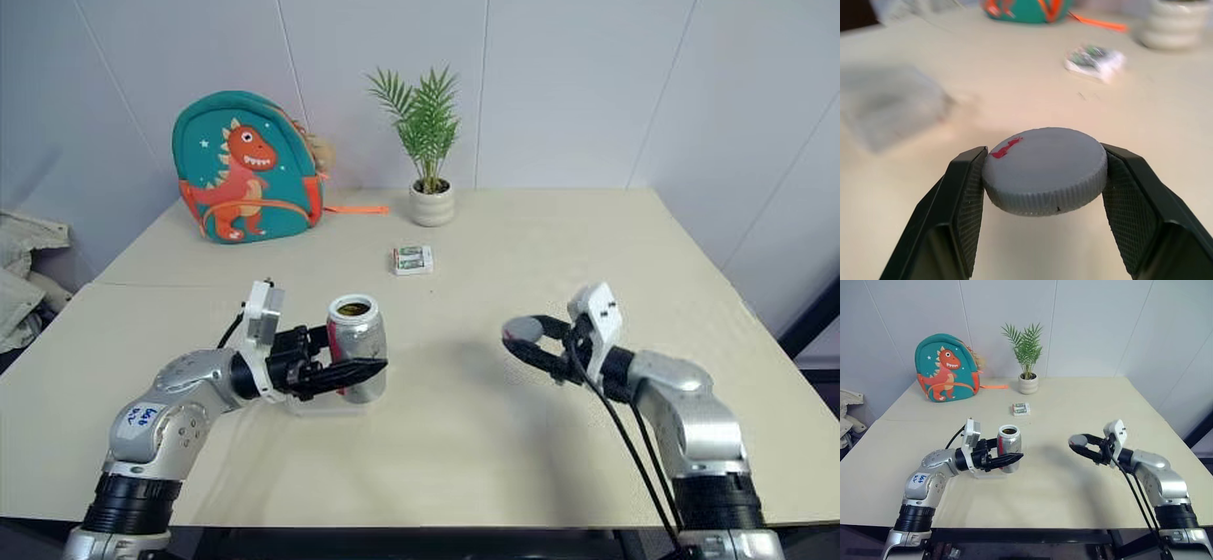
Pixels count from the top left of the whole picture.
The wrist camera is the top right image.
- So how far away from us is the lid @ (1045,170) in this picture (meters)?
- 0.079 m
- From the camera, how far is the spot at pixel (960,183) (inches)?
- 2.7 in
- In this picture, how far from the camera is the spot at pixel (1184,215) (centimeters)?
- 5.9 cm
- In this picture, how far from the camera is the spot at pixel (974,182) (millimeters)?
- 78 mm
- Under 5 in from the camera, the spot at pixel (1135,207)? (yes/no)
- yes
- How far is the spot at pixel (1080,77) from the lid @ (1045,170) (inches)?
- 12.8 in
